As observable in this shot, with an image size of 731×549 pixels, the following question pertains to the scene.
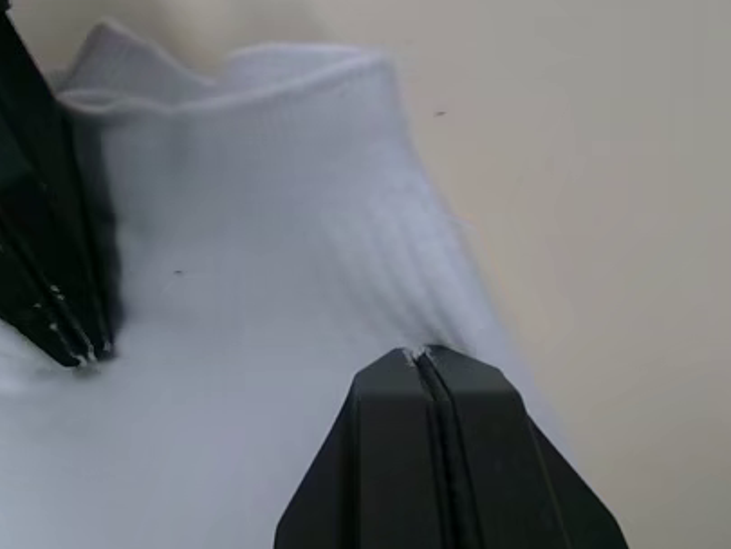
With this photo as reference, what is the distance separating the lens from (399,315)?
10.5cm

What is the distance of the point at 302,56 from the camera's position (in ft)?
0.452

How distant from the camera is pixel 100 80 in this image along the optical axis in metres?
0.134

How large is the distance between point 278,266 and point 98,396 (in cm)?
3.4

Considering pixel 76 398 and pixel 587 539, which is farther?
pixel 76 398

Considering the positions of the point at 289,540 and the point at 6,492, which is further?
the point at 6,492

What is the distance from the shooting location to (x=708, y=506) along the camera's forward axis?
0.320ft

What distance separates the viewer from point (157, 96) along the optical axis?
0.130 m

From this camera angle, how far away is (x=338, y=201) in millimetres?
115

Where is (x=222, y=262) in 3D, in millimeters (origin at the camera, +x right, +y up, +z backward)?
(-23, 2, -115)

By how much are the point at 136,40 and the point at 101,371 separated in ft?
0.222

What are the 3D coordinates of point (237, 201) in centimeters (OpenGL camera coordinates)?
(-2.2, 1.2, -11.9)

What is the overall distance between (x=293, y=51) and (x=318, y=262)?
0.050 m

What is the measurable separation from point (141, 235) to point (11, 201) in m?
0.022

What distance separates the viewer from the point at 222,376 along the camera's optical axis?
107 mm

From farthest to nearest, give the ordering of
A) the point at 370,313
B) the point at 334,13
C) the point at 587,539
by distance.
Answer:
1. the point at 334,13
2. the point at 370,313
3. the point at 587,539

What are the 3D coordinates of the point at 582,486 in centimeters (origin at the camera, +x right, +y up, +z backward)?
(2.1, -2.0, -6.7)

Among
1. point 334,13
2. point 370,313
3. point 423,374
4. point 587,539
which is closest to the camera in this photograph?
point 587,539

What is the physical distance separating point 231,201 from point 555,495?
7.5 cm

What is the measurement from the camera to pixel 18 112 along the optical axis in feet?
0.345

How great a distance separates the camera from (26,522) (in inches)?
3.77

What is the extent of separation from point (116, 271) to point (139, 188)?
0.61 inches

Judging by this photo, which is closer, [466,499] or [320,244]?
[466,499]
